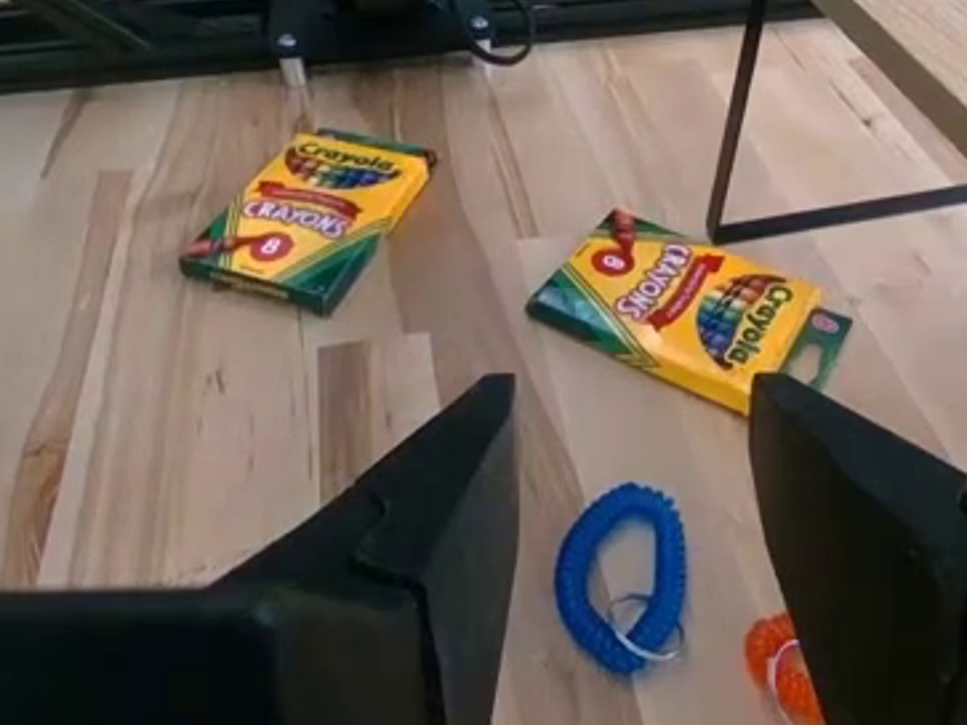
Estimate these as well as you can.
what length is the yellow-and-green crayon box at (672, 305)
A rough figure will do. 11 centimeters.
What's the range from the camera to the yellow-and-green crayon box at (672, 305)? A rough figure will do. 35 centimeters.
